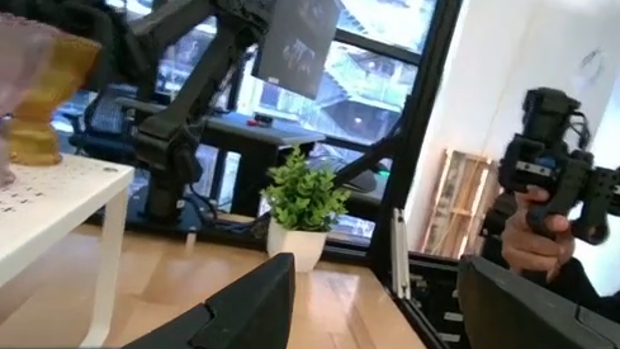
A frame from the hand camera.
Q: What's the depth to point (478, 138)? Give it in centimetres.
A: Somewhere near 316.2 centimetres.
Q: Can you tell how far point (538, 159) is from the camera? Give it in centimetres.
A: Maybe 38.6 centimetres.
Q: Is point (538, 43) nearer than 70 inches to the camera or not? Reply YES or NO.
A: NO
